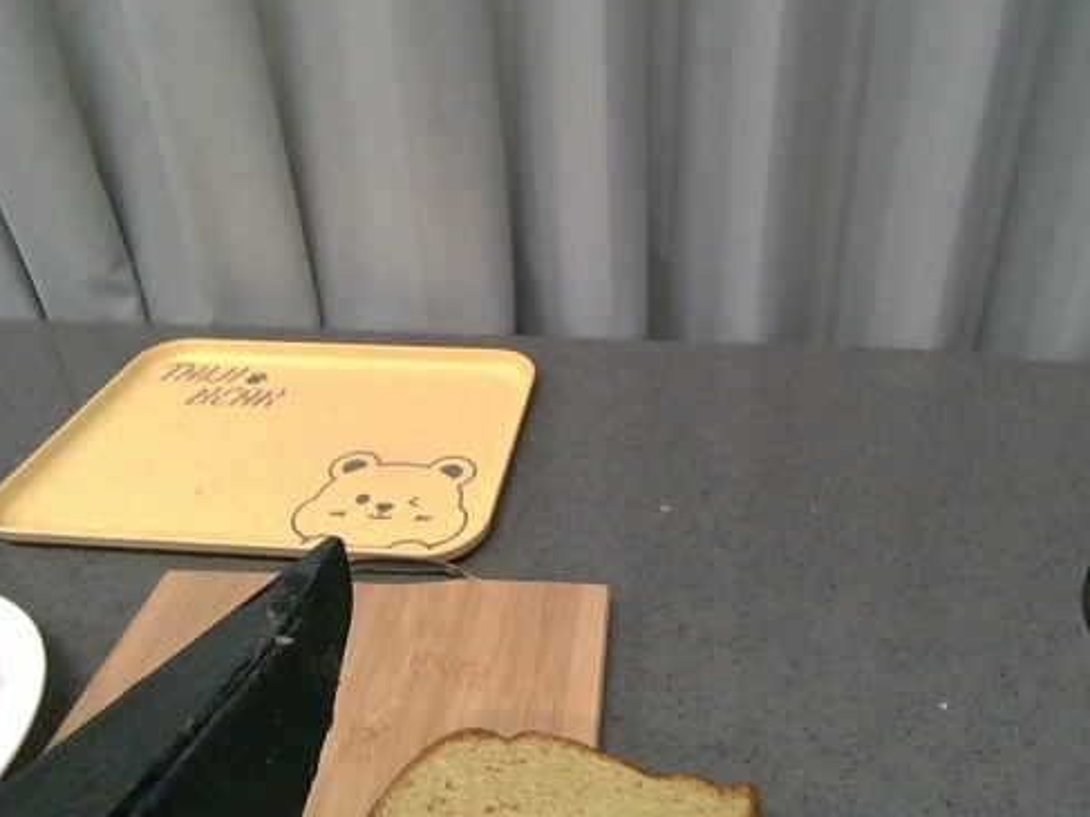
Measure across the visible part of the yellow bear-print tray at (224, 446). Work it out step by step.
Physical span ≈ 30.7 cm
Edge pixels: (48, 439), (509, 456)
Apparent span = √((509 - 48)² + (456 - 439)²) = 461 px
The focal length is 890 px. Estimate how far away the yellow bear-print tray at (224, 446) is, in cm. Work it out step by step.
Depth = focal length · physical span / apparent span = 890 · 30.7 / 461 = 59.3 cm
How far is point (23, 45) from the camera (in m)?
0.630
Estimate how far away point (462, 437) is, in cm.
60.4
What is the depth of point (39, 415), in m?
0.634
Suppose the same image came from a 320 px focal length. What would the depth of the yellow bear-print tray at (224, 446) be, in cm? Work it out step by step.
Depth = focal length · physical span / apparent span = 320 · 30.7 / 461 = 21.3 cm
